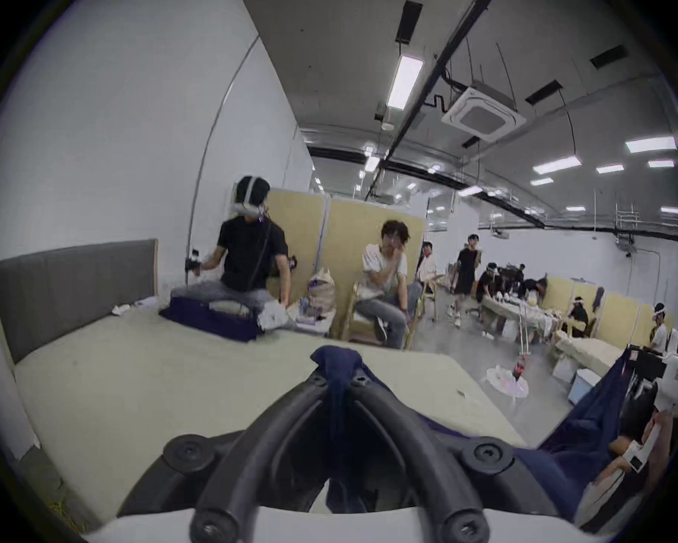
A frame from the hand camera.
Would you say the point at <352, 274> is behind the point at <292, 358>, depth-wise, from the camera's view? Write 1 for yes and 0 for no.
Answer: 1
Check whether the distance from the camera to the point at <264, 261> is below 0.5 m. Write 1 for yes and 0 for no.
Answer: 0
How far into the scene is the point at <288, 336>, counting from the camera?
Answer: 1.07 m.
